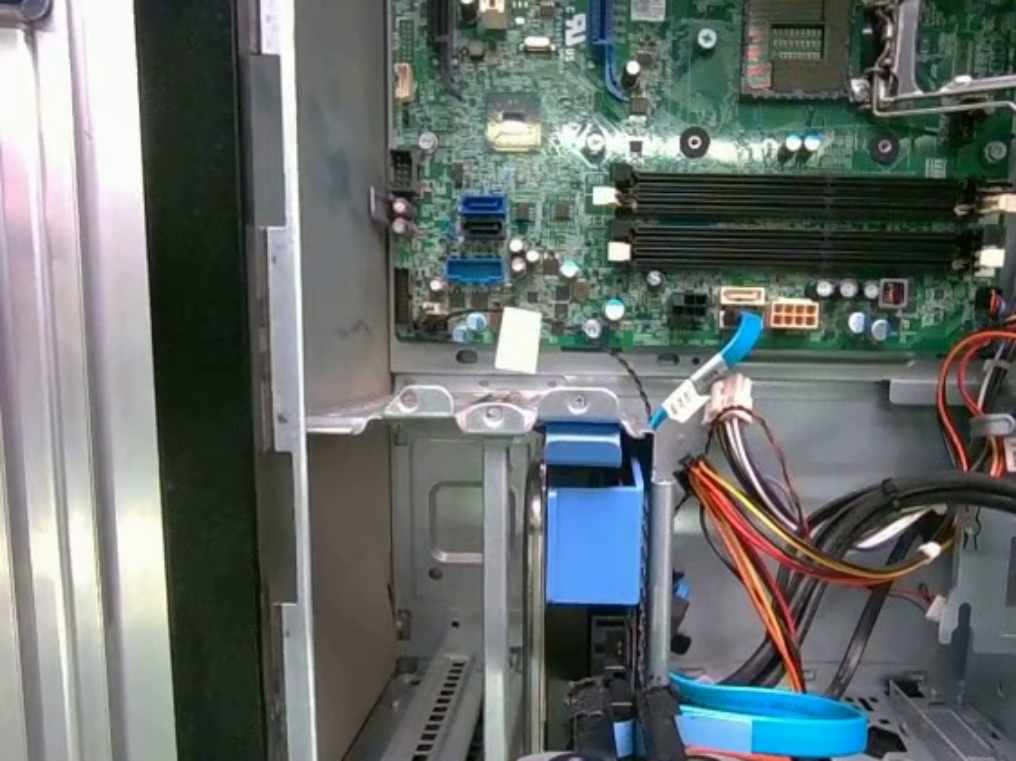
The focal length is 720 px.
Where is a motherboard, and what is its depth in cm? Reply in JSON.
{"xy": [640, 172], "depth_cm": 27.7}
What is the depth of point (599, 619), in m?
0.163
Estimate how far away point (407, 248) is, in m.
0.286
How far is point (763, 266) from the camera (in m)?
0.282
